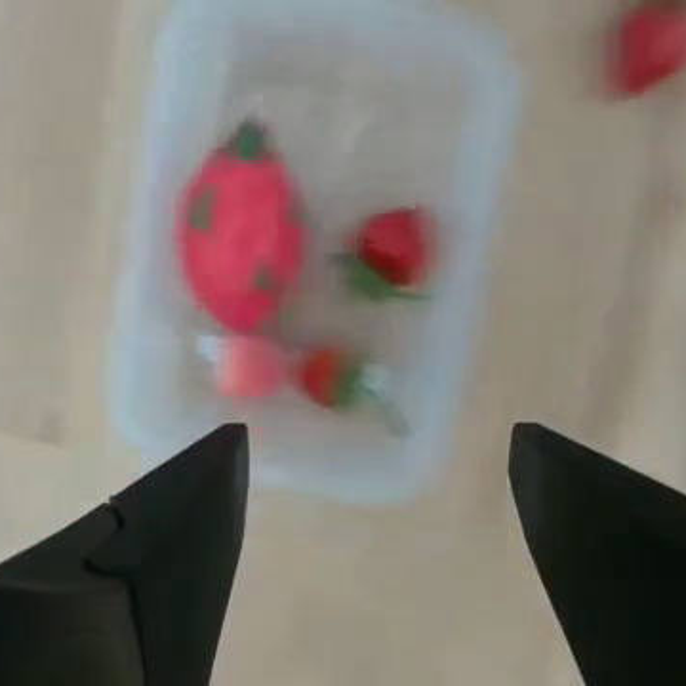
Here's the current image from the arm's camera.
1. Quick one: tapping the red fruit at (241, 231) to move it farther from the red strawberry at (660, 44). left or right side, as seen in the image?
right
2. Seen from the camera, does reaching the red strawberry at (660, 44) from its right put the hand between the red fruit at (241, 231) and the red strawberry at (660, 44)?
no
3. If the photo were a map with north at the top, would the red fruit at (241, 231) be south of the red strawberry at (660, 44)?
yes
